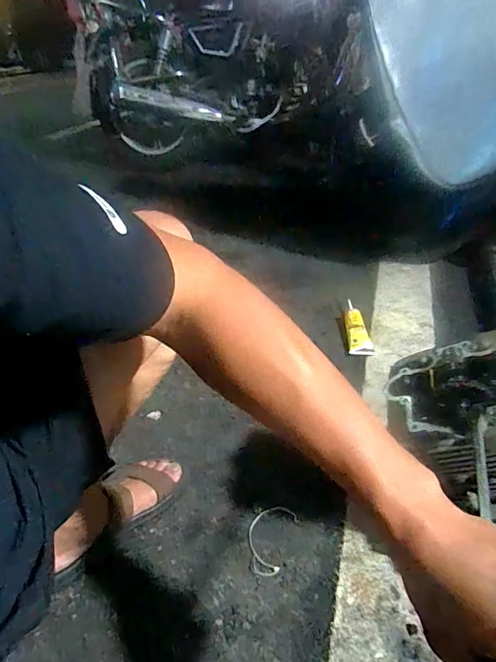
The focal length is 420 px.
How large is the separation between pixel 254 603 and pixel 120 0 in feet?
7.519

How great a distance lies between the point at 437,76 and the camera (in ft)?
3.305

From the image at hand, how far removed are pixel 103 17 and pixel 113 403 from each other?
2.107m

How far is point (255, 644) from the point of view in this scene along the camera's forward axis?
0.503 metres

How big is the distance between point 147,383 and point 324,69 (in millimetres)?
1913

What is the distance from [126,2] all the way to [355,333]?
72.09 inches

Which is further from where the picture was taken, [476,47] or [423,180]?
[423,180]

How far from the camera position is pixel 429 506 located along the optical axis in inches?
10.58

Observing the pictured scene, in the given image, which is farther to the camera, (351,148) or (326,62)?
(326,62)

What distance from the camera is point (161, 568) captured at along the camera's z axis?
0.586 meters

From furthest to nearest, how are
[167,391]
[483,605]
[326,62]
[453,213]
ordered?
[326,62], [453,213], [167,391], [483,605]

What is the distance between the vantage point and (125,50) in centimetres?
200.0

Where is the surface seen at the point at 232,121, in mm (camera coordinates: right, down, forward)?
(-73, -999, 2106)

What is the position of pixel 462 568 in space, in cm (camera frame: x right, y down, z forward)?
(12.8, 14.2, 23.8)

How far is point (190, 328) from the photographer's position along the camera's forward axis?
294 mm

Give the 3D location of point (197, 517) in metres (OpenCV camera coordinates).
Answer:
(-0.079, 0.293, 0.641)

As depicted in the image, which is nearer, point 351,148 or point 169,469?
point 169,469

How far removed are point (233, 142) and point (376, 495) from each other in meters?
2.135

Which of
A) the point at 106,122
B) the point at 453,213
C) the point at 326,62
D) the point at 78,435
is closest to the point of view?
the point at 78,435

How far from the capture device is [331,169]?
4.193 ft

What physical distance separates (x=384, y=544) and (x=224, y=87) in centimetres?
208.1

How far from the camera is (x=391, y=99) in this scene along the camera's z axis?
3.331ft

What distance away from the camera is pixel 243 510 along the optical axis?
0.648 m
